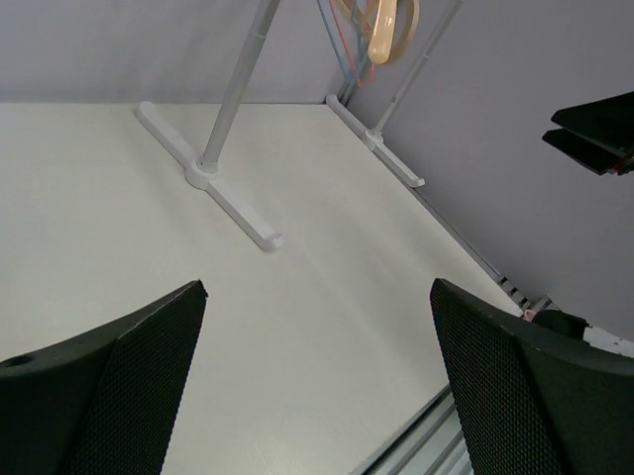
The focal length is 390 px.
Q1. Distance of point x=88, y=61 from the lens?
(A) 111.7 cm (B) 63.3 cm
A1. (B)

Q2. What's the depth to point x=441, y=205?
(A) 59.2 cm (B) 35.8 cm (C) 98.0 cm (D) 162.3 cm
A2. (C)

Q3. From the camera's viewpoint, is point x=37, y=298 closer in than point x=10, y=115?
(A) Yes (B) No
A3. (A)

Q4. How far is point x=566, y=210 from me, looking through this camera?
(A) 42.6 cm (B) 78.7 cm
A4. (B)

Q5. For the log: distance between point x=80, y=263 and point x=88, y=61?
(A) 18.5 cm (B) 37.5 cm
A5. (B)

